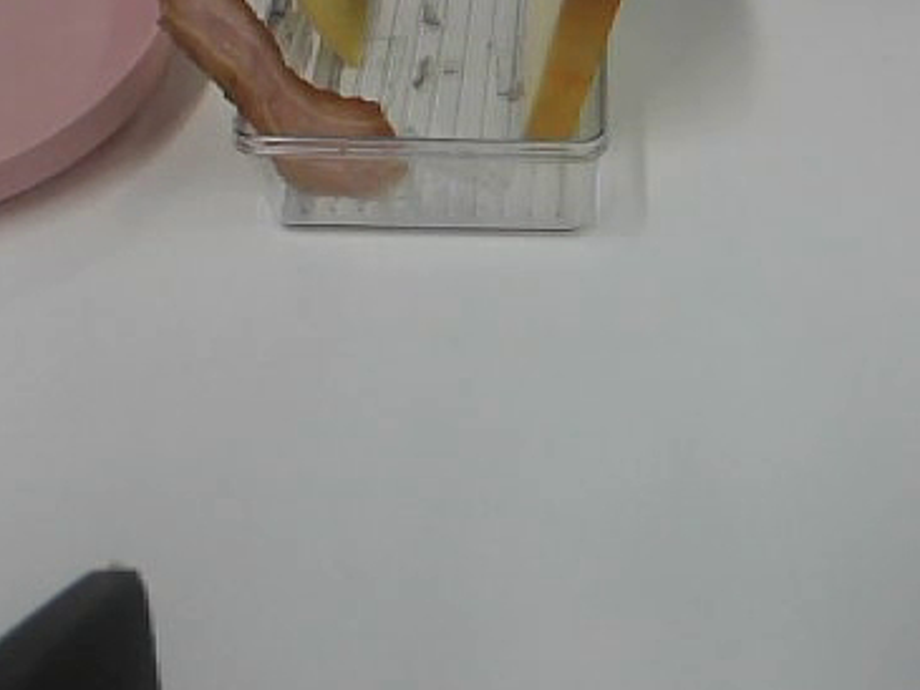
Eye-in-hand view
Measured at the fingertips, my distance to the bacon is 0.356 meters.
